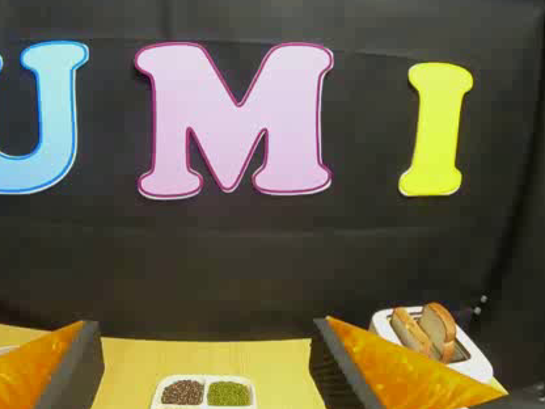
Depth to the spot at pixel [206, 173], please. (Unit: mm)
786 mm
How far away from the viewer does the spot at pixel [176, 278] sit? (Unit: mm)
830 mm
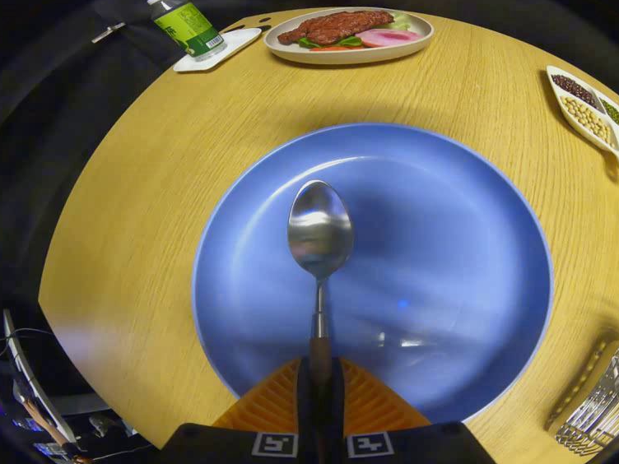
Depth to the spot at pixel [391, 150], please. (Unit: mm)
162 mm
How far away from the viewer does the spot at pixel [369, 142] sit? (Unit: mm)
161 mm
